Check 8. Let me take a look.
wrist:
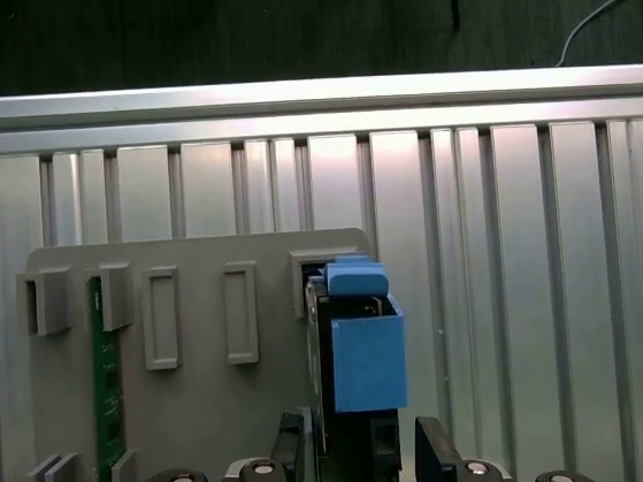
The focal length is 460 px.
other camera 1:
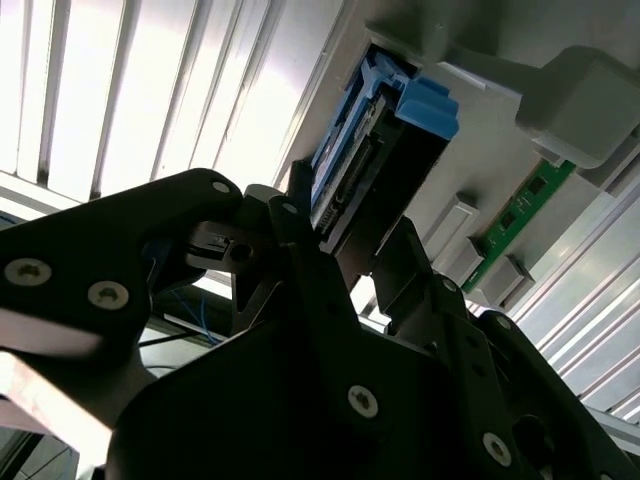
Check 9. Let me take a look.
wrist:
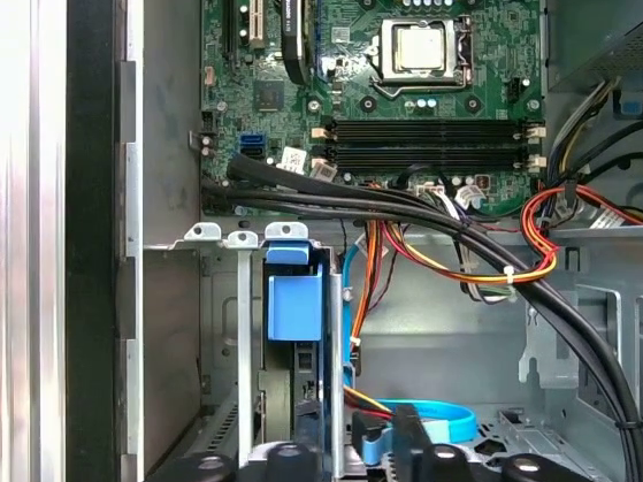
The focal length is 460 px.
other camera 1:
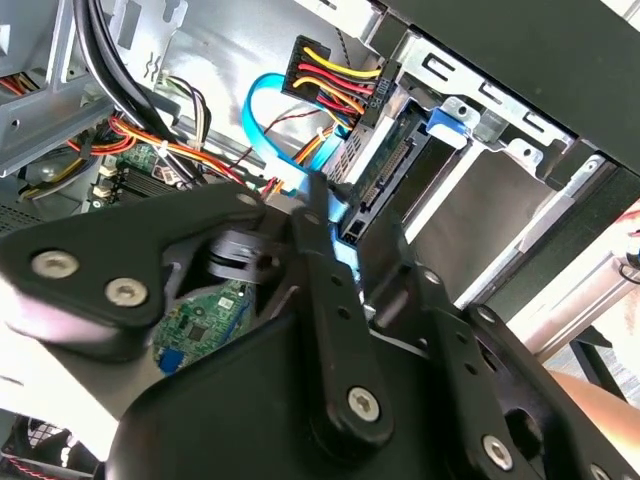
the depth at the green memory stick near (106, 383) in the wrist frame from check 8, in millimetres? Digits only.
258

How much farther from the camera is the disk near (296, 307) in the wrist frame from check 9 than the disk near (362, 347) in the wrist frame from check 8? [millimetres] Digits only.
57

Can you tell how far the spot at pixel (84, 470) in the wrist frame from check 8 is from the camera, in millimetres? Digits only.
271

